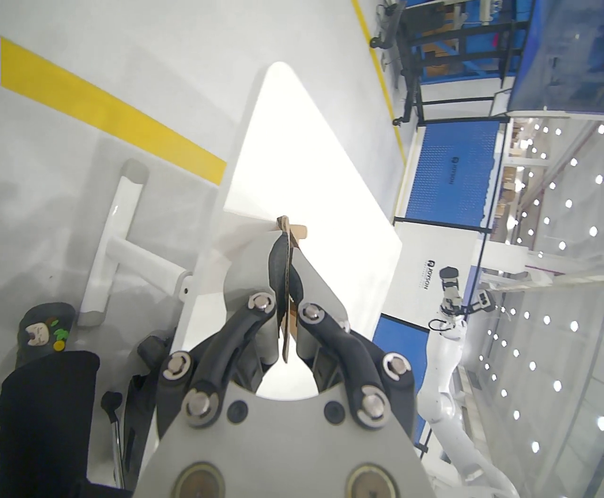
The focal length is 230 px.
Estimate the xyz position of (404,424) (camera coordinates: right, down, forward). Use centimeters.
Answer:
(3.1, 4.6, 5.8)

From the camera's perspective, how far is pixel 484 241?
9.234 feet

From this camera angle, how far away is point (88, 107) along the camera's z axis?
53.5cm

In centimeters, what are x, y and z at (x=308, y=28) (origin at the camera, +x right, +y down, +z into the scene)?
(10.3, -115.4, 109.6)

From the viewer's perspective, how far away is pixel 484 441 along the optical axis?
4.493 metres

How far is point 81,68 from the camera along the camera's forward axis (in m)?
0.500

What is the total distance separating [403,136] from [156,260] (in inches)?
135.35

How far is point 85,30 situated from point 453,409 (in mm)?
1576

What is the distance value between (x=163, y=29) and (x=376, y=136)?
6.572 ft

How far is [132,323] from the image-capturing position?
724 millimetres

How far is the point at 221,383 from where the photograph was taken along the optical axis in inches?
2.49

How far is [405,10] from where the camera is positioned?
1587 mm

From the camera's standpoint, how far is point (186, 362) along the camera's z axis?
0.237 ft

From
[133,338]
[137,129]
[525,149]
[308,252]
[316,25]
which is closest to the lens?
[308,252]

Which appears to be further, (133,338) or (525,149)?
(525,149)

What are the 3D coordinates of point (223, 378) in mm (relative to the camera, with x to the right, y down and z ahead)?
(-19, 37, 65)

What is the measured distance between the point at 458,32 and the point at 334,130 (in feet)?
4.757

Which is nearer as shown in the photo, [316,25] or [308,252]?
[308,252]

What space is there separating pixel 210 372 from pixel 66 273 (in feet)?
2.512

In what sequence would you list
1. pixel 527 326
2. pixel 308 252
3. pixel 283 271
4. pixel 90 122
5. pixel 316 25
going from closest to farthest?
pixel 283 271
pixel 308 252
pixel 90 122
pixel 316 25
pixel 527 326

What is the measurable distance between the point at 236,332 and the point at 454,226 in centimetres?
371.6

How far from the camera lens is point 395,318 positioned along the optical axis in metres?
3.187

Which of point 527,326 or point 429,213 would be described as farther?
point 527,326
